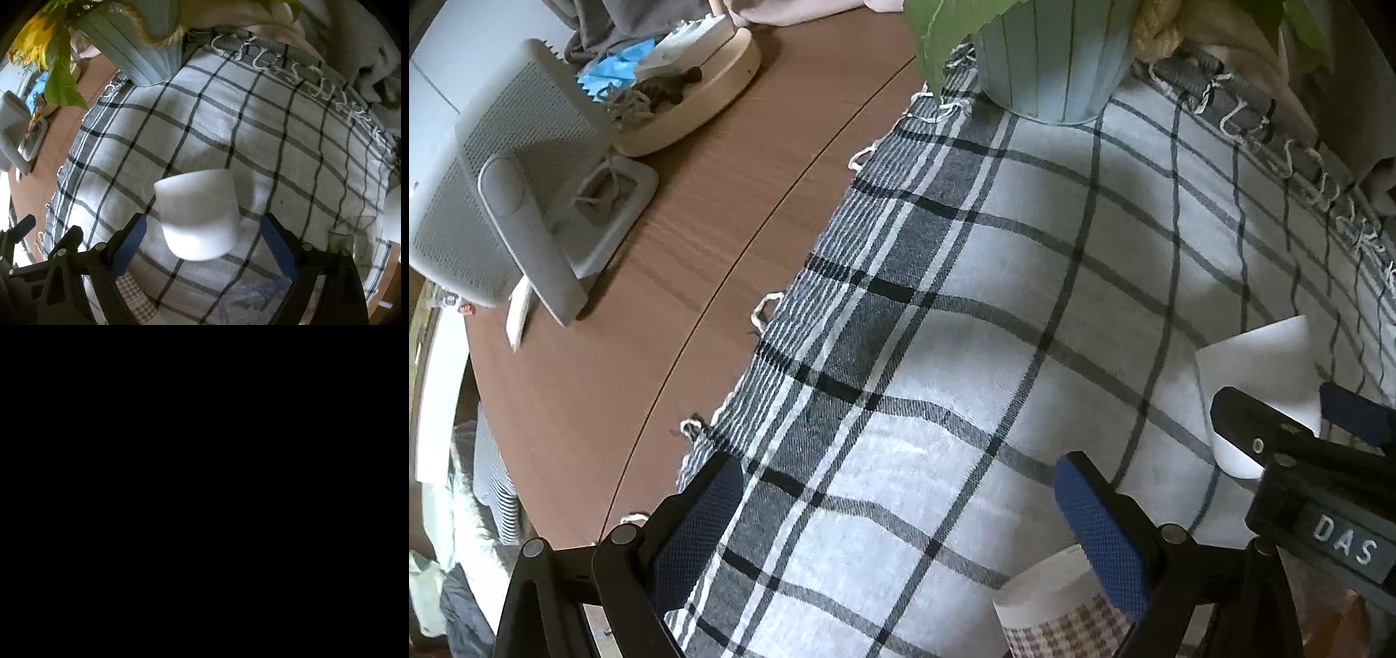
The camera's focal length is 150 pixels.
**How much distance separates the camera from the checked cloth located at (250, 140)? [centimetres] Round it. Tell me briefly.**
17 cm.

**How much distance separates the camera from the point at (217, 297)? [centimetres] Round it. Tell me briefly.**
13 cm.

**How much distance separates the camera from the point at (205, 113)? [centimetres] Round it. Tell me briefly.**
19 cm.

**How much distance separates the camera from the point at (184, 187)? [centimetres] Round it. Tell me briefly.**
10 cm.

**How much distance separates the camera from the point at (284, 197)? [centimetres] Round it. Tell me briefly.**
16 cm.

